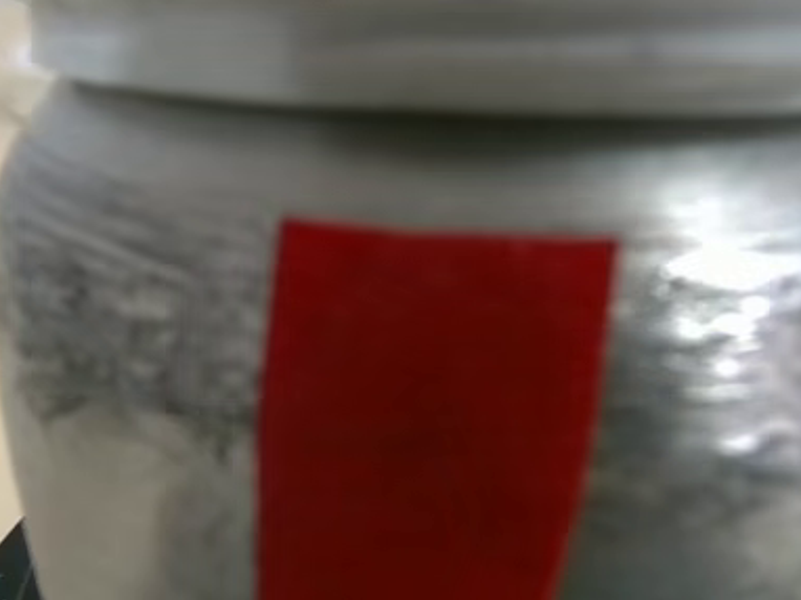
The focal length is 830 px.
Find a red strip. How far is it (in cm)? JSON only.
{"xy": [433, 380], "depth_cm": 6.9}
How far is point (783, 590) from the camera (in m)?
0.07
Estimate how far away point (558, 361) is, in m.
0.08
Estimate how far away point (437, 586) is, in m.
0.06
